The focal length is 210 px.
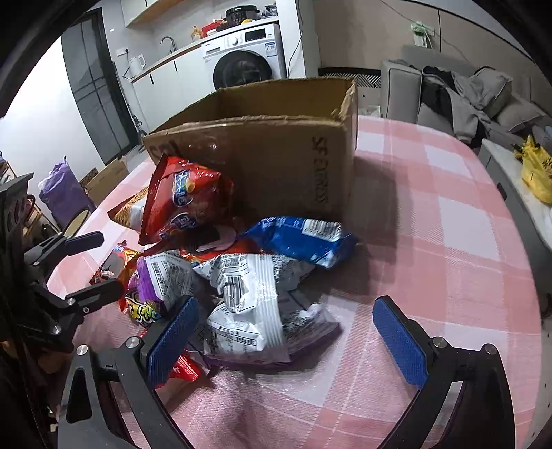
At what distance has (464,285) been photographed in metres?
0.147

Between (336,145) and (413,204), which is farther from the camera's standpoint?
(413,204)

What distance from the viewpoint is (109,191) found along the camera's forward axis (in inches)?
43.06

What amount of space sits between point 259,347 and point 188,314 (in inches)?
1.75

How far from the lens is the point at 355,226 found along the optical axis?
0.210m

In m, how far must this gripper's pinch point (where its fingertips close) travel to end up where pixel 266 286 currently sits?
0.017

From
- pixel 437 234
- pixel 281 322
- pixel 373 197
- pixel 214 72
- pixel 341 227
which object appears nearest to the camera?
pixel 281 322

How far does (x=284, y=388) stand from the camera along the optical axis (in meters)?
0.124

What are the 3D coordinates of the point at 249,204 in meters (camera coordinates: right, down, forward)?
(-0.036, -0.034, 0.207)

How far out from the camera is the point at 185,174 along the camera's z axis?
154mm

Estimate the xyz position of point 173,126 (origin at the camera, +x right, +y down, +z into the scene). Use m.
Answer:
(-0.146, -0.147, 0.220)

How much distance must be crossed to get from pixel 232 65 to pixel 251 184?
74.84 inches

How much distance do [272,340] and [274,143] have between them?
129mm

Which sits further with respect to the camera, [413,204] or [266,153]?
[413,204]

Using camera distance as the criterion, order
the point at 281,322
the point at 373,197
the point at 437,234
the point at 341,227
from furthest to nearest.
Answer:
the point at 373,197 → the point at 437,234 → the point at 341,227 → the point at 281,322

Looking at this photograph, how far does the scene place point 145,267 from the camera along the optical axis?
0.121 m

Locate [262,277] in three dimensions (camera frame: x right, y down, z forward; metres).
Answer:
(-0.014, 0.023, 0.127)

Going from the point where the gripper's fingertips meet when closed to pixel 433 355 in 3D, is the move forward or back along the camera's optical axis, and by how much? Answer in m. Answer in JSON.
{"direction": "back", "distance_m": 0.072}

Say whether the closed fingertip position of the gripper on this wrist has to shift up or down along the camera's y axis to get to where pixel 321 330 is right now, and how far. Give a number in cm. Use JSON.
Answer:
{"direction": "down", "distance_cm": 2.5}

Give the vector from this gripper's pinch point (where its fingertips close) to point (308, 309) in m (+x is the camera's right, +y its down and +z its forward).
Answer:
(0.015, 0.012, 0.011)

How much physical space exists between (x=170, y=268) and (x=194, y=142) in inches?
4.44

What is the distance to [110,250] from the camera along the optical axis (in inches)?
9.57

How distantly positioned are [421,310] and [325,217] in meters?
0.118

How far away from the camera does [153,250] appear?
17.8 cm

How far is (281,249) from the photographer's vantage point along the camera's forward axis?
152 millimetres

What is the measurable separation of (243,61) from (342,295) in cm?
193.9

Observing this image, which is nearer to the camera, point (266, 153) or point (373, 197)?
point (266, 153)
